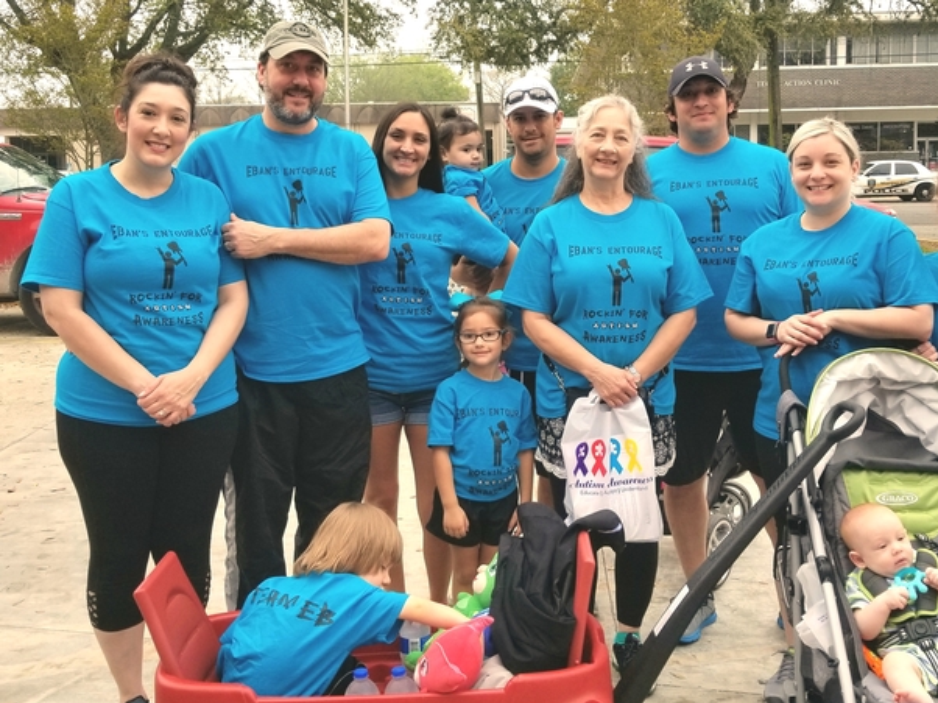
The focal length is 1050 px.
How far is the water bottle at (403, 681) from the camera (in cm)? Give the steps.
Edge pixels: (384, 690), (418, 690)
Physical size ≈ 9.3 cm
Apparent size = 418 - 384 = 34 px
Distance from the camera = focal length × physical size / apparent size = 1050 × 9.3 / 34 = 287.2 cm
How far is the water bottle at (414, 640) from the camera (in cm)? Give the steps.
Edge pixels: (405, 620), (405, 659)
Physical size ≈ 10.9 cm
Apparent size = 659 - 620 = 39 px
Distance from the camera = focal length × physical size / apparent size = 1050 × 10.9 / 39 = 293.5 cm
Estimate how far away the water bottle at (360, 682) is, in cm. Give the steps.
Edge pixels: (344, 693), (380, 693)
Physical size ≈ 9.3 cm
Apparent size = 380 - 344 = 36 px
Distance from the camera = focal length × physical size / apparent size = 1050 × 9.3 / 36 = 271.2 cm
